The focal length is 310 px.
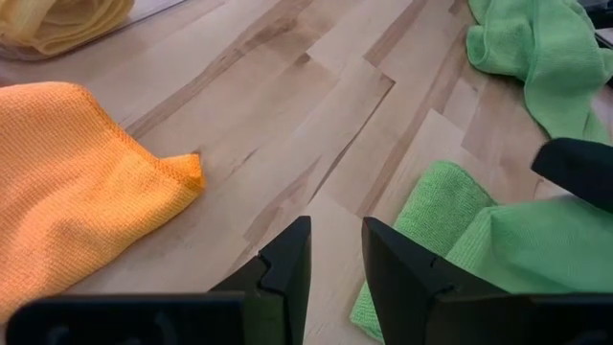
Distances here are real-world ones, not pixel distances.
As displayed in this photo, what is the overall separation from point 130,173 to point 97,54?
116mm

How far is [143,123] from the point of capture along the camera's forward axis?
0.710ft

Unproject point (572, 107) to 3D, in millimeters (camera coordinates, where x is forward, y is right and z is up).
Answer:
(359, 308, 79)

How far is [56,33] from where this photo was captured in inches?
8.06

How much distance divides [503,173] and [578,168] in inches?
4.85

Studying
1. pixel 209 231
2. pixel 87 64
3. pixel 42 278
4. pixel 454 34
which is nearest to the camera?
pixel 42 278

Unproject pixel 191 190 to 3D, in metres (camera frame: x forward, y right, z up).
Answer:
(0.185, -0.070, -0.009)

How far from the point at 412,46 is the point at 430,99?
0.248ft

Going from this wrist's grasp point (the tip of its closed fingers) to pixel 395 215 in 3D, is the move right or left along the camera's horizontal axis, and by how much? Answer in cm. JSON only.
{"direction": "right", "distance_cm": 5.8}

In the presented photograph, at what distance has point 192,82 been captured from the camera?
0.797 feet

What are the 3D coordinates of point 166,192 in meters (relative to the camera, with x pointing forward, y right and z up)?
(0.176, -0.082, -0.010)

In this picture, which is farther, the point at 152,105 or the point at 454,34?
the point at 454,34

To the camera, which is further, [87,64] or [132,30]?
[132,30]

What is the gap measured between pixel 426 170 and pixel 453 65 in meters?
0.162

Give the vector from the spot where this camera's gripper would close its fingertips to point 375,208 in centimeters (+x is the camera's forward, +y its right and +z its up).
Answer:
(13.2, 4.2, -0.7)

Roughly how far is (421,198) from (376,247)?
184 millimetres

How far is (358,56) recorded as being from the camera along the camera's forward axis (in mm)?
316

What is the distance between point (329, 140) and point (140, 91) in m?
0.148

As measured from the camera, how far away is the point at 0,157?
158 mm

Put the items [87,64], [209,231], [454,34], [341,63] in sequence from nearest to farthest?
1. [209,231]
2. [87,64]
3. [341,63]
4. [454,34]

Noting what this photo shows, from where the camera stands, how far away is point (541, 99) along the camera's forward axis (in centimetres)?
35.8

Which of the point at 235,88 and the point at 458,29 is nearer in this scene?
the point at 235,88

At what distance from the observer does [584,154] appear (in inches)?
7.15

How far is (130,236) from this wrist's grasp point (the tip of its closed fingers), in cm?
12.5

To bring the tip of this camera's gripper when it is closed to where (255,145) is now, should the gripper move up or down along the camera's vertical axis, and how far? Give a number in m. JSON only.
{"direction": "up", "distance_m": 0.042}

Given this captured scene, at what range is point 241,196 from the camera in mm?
214

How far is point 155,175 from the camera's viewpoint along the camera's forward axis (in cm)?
17.8
